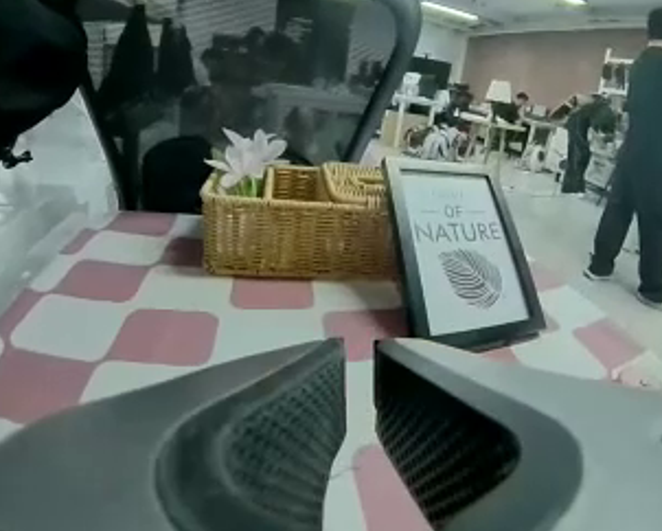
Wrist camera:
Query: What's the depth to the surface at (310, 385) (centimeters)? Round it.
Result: approx. 9 cm
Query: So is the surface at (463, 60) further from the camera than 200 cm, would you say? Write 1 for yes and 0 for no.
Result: 1
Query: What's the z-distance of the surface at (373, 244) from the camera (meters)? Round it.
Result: approx. 0.36 m
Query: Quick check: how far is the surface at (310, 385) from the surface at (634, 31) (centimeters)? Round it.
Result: approx. 538 cm
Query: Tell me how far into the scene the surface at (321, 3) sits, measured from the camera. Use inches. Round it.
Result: approx. 13 in
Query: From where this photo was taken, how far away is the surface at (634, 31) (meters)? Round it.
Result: approx. 2.51 m
